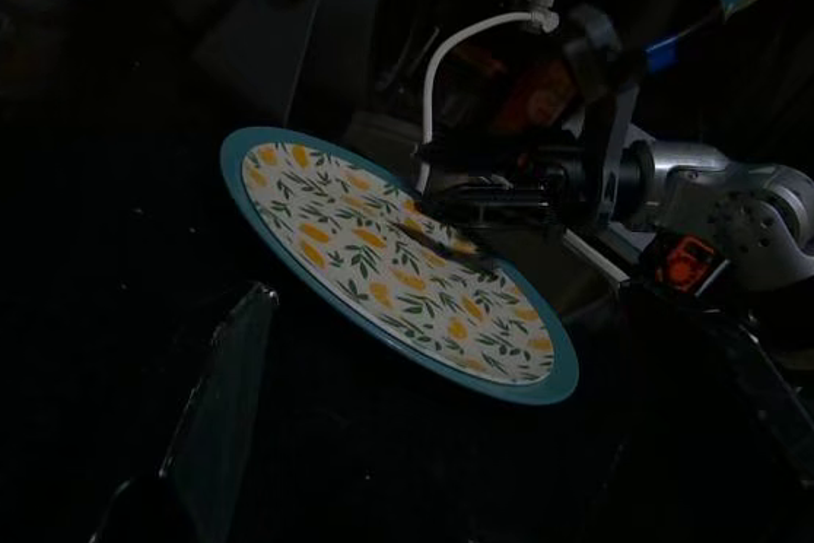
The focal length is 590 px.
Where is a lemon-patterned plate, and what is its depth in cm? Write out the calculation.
Position in the image: (328, 209)
Edge pixels: (229, 139), (564, 394)
Size in pixels = sqrt((564 - 229)^2 + (394 - 139)^2) = 421 px
Actual size: about 19.6 cm
Distance from the camera = focal length * actual size / size in pixels = 590 * 19.6 / 421 = 27.5 cm
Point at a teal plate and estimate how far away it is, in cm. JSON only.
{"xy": [559, 384], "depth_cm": 26.9}
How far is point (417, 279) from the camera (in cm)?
29.2
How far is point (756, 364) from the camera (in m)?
0.074
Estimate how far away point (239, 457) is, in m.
0.085
